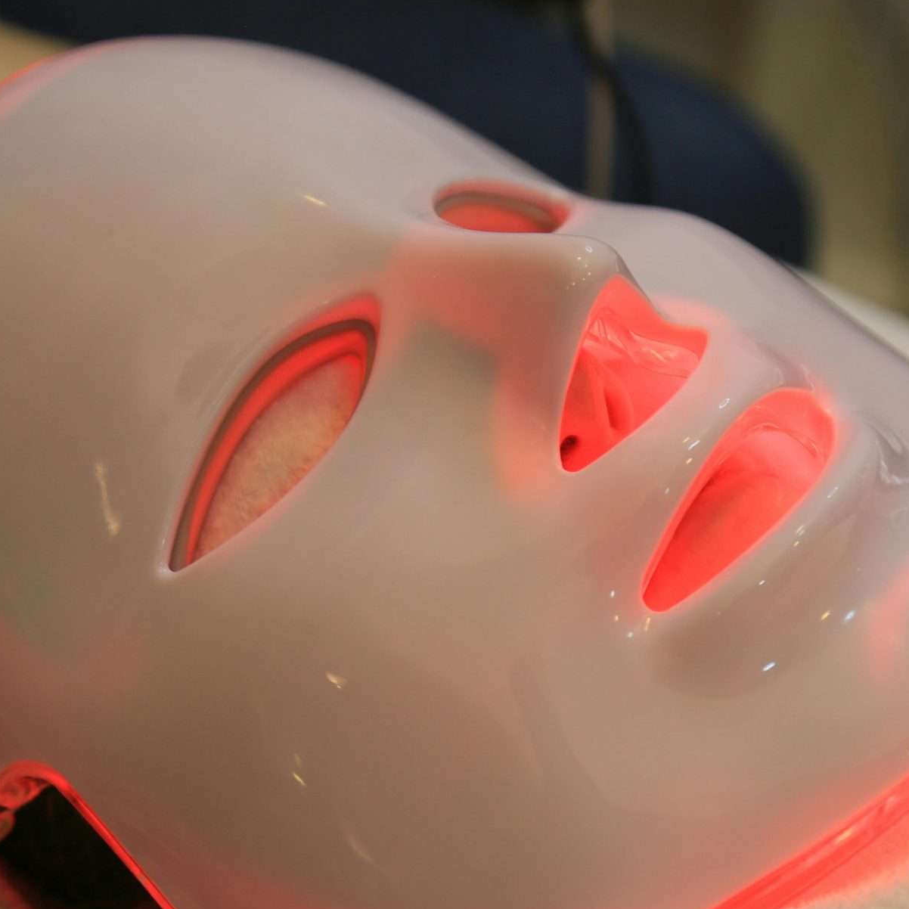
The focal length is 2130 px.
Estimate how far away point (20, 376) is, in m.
0.363
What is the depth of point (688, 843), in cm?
34.0
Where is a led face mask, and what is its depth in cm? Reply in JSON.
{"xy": [409, 553], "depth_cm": 34.2}
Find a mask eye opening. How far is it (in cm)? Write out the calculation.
Pixel: (256, 408)
Edge pixels: (171, 569), (355, 319)
Size in pixels = sqrt((355 - 171)^2 + (569 - 319)^2) = 310 px
Real size: about 5.2 cm
Depth = focal length * real size / size in pixels = 2130 * 5.2 / 310 = 35.7 cm
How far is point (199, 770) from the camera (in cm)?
34.7
